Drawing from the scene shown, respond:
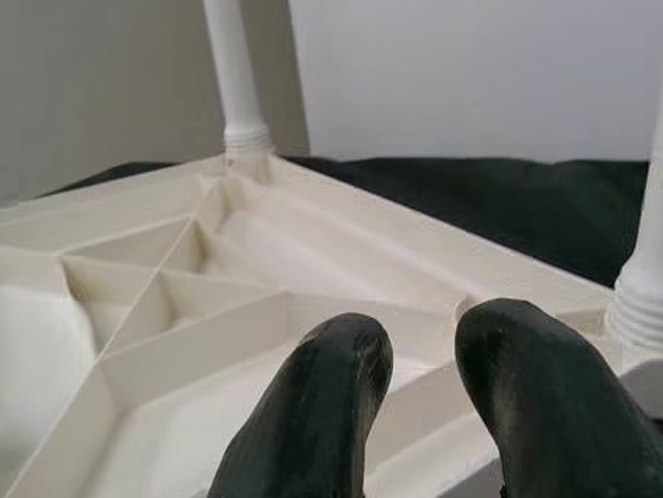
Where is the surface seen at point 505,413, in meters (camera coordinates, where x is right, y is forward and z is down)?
(0.024, 0.076, 0.023)

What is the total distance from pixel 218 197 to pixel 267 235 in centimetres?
7.2

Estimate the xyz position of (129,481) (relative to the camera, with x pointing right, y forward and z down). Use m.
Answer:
(-0.076, 0.217, 0.088)

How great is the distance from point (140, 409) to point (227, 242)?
0.594ft

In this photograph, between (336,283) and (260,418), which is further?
(336,283)

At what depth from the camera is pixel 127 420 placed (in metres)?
0.248

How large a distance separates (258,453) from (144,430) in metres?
0.198

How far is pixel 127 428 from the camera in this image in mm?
244

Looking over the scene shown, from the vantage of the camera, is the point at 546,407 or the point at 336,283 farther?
the point at 336,283

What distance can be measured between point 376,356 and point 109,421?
19.5 centimetres

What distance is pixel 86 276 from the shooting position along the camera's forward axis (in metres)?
0.337

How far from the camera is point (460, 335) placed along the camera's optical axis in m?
0.095

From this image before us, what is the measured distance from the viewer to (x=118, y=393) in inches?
9.82

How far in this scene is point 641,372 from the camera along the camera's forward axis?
0.210m

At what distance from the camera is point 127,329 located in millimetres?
269

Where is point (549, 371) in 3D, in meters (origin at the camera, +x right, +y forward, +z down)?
(0.027, 0.069, 0.015)

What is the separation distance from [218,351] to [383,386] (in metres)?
0.192

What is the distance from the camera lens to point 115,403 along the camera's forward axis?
0.249m

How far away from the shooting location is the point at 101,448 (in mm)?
231

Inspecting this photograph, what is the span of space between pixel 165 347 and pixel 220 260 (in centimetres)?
14.8
